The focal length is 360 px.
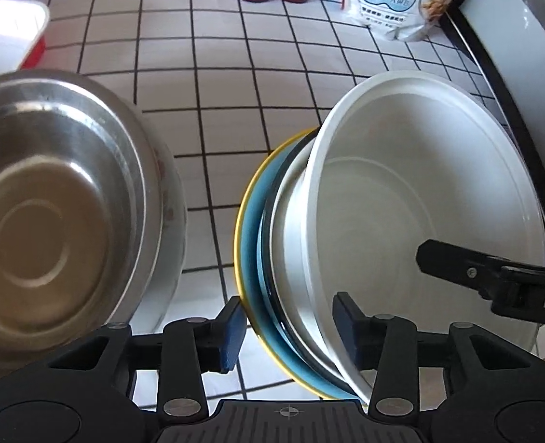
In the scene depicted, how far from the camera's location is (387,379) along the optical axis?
0.07 meters

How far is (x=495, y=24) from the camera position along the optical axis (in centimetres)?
32.2

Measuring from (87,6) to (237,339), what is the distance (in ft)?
1.05

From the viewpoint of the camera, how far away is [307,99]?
0.28m

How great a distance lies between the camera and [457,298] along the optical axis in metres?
0.17

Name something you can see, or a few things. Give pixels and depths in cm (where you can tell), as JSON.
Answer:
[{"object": "blue plate", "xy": [250, 244]}, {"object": "steel bowl", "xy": [21, 215], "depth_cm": 18.5}, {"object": "white bowl", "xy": [426, 196]}]

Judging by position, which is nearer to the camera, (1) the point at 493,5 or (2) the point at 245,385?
(2) the point at 245,385

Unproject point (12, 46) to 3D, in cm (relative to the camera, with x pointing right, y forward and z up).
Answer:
(-22.6, 22.1, 14.7)

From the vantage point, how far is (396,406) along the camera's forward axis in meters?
0.06

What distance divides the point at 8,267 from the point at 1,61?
179 mm

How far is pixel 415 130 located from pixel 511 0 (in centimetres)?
34.1

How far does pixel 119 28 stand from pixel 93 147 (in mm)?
145

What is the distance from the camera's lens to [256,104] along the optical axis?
268 millimetres

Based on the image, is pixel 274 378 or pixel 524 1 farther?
pixel 524 1

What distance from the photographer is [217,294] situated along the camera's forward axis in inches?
8.47

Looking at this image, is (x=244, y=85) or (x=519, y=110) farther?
(x=519, y=110)

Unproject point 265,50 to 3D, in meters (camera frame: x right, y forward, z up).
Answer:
(-0.007, 0.290, 0.149)

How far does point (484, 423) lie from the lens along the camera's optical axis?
5.0 centimetres
